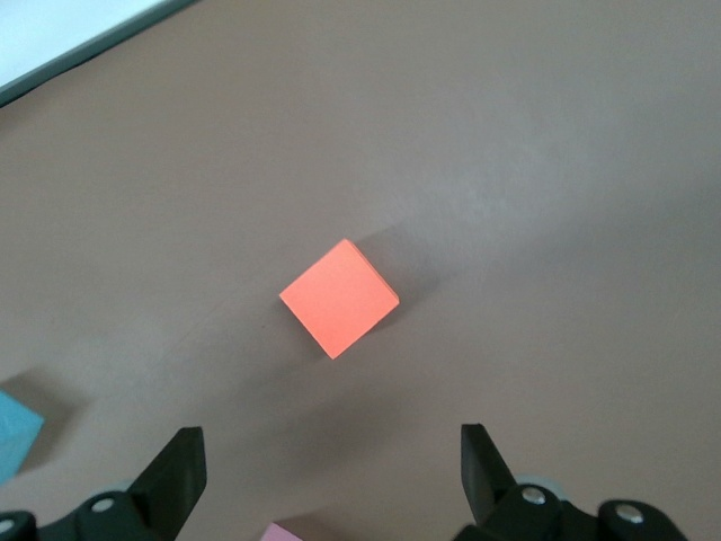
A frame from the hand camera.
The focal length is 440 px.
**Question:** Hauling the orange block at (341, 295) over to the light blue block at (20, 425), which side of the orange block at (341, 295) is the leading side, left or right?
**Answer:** Left.

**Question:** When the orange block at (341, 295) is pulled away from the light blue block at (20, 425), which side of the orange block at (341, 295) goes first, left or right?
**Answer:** Right.

